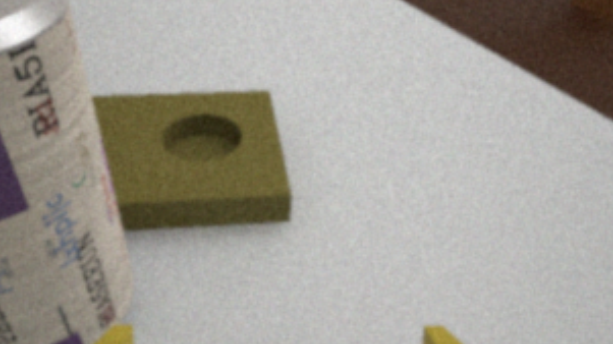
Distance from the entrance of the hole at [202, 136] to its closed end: 1.4 cm
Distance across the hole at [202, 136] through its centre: 4.2 cm
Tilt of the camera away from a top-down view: 51°
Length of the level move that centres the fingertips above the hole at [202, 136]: 15.0 cm
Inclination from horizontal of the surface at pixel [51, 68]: 90°
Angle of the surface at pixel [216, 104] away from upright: 89°
